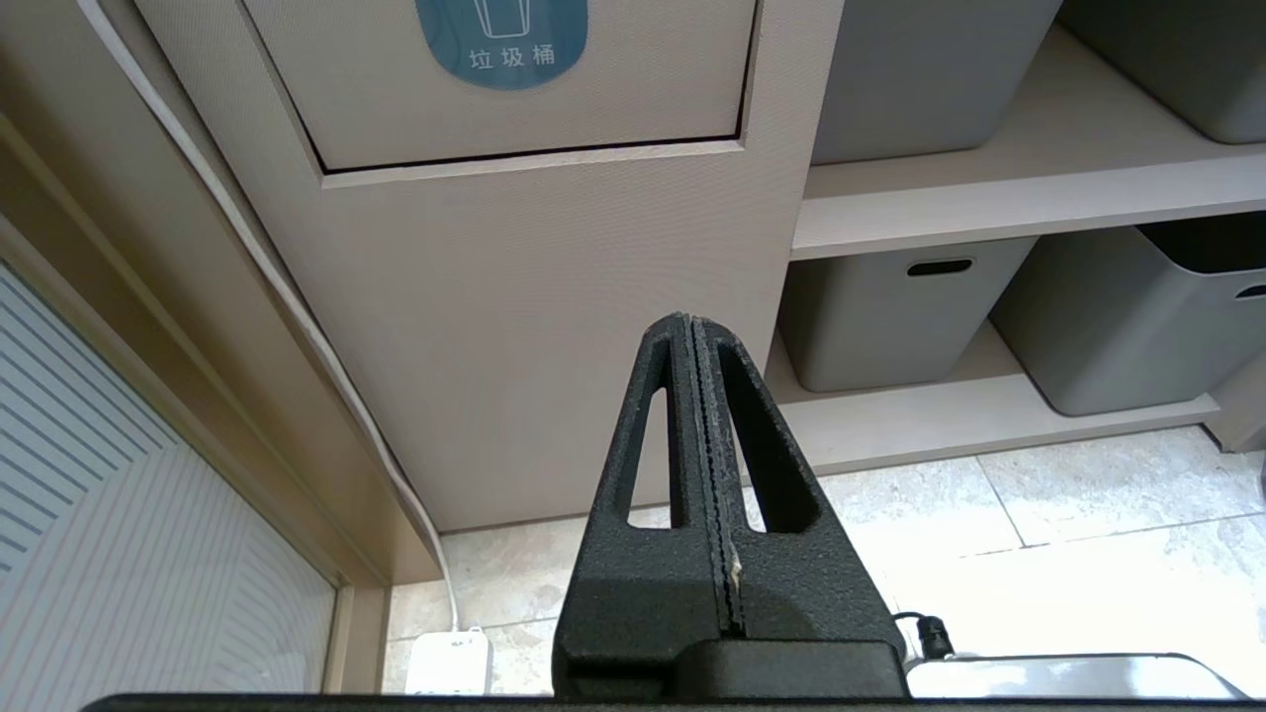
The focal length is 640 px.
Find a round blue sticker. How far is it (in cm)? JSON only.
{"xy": [502, 44], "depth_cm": 40.2}
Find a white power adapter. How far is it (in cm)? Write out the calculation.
Pixel: (440, 663)
Endpoints: (408, 661), (491, 661)
Size in pixels = 491 - 408 = 83 px
Physical size ≈ 10.3 cm
Distance = focal length × physical size / size in pixels = 640 × 10.3 / 83 = 79.4 cm
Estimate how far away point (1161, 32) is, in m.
0.71
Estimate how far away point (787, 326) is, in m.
0.97
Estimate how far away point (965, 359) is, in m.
1.03
